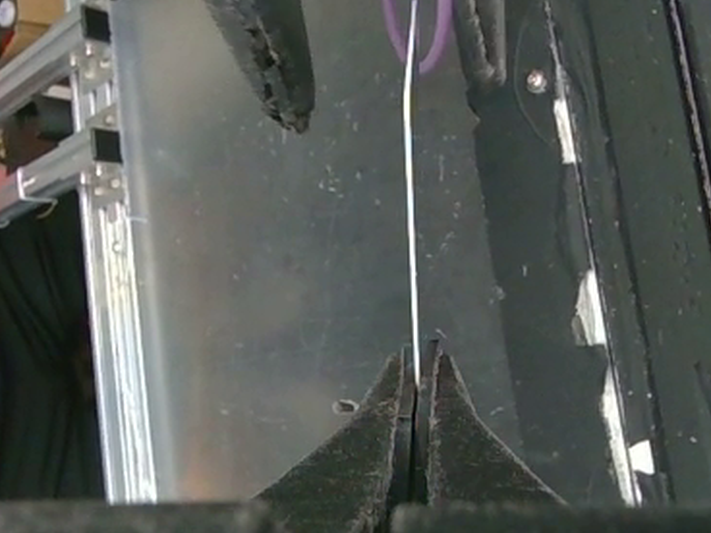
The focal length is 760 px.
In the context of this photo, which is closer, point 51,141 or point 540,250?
point 540,250

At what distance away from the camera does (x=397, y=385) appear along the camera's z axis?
0.121m

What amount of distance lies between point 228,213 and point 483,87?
0.254 meters

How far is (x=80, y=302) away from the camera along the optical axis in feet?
3.541

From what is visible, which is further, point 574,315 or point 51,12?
point 51,12

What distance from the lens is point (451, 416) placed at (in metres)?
0.105

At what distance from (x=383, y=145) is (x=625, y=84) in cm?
16.7

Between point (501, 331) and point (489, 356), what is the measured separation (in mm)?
17

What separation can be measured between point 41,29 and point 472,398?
200.8cm

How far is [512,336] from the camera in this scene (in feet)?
1.364

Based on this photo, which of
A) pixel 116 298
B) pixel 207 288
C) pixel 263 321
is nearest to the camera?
pixel 263 321

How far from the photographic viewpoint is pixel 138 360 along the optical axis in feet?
2.306

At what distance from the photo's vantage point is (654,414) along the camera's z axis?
1.184ft

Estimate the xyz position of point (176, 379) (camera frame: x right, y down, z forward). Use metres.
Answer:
(-0.148, 0.095, 0.661)

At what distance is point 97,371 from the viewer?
2.443ft

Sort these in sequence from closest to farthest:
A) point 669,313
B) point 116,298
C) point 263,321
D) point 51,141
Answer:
1. point 669,313
2. point 263,321
3. point 116,298
4. point 51,141

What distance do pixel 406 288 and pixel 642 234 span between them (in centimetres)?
15.9

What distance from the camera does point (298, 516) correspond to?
0.074 metres

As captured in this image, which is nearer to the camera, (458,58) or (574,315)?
(574,315)

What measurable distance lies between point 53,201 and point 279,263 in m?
0.371

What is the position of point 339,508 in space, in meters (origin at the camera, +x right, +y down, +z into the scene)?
(-0.001, 0.024, 0.076)

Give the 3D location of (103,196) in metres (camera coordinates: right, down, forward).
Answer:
(-0.233, -0.066, 0.745)

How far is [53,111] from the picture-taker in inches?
32.48
